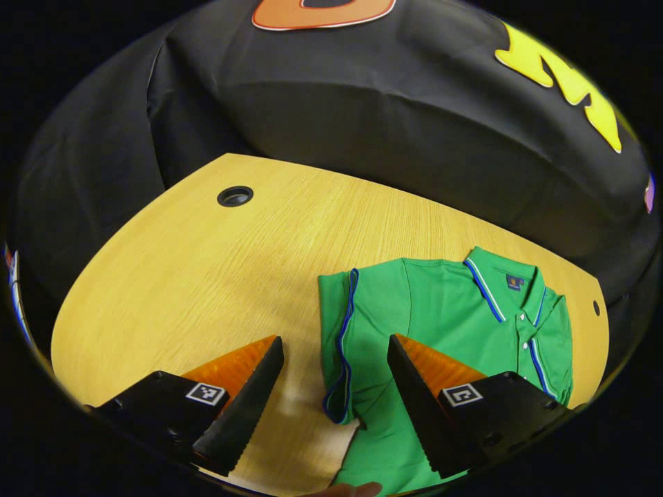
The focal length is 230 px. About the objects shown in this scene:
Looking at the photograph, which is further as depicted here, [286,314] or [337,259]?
[337,259]

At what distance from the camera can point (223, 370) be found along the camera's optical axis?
91mm

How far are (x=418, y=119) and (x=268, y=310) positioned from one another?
346 mm

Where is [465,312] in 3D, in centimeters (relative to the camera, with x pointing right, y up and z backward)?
(14.3, -7.7, -19.6)

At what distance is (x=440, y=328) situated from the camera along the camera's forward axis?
7.17 inches

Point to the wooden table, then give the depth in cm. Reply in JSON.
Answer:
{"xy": [192, 275], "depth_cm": 19.2}

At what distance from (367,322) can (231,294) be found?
126mm

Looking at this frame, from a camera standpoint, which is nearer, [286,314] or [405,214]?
[286,314]

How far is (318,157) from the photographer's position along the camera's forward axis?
0.369 m

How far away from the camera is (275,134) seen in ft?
1.145

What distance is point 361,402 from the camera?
0.418 feet

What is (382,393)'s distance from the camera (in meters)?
0.134

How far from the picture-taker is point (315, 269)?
0.722 ft

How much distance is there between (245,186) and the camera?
1.041 ft

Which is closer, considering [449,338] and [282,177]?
[449,338]

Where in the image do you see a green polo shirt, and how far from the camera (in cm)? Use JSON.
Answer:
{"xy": [447, 310], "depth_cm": 19.7}

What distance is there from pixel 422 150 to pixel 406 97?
10.1 centimetres

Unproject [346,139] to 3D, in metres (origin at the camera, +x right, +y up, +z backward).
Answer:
(0.022, 0.206, -0.324)

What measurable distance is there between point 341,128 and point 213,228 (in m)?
0.260
